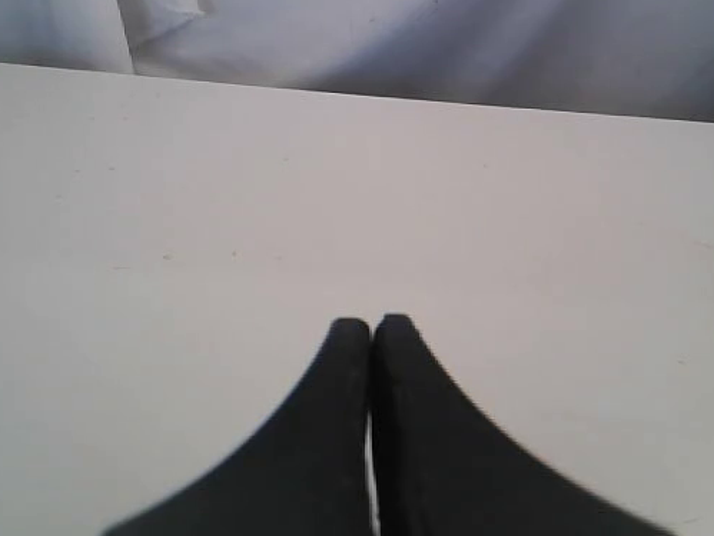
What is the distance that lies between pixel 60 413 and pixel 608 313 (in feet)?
1.02

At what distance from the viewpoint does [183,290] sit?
0.43m

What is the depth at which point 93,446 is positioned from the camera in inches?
13.44

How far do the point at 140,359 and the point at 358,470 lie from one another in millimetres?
335

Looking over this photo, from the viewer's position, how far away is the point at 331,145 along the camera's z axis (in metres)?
0.59

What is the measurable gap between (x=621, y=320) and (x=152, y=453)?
0.27m

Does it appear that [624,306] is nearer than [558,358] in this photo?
No

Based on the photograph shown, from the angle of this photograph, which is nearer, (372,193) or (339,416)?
(339,416)

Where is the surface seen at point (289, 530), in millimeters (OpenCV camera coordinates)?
(-5, 21, 58)

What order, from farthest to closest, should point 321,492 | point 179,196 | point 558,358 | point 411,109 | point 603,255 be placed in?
1. point 411,109
2. point 179,196
3. point 603,255
4. point 558,358
5. point 321,492

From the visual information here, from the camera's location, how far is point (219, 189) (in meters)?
0.53

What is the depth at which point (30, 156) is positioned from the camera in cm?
55.4

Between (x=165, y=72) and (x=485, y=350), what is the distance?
25.53 inches

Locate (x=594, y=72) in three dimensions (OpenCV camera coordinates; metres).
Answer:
(0.288, -0.237, 0.836)

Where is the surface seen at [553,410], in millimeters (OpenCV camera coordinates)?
(100, 73, 369)

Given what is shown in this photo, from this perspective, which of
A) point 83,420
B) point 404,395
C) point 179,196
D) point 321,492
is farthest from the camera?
point 179,196

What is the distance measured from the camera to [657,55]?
0.82 m

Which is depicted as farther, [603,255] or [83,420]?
[603,255]

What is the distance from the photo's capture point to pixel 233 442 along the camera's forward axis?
346mm

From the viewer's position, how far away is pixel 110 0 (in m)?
0.77

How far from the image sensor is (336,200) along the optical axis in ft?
1.71

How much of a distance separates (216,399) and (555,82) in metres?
0.65

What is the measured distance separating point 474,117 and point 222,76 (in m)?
0.37
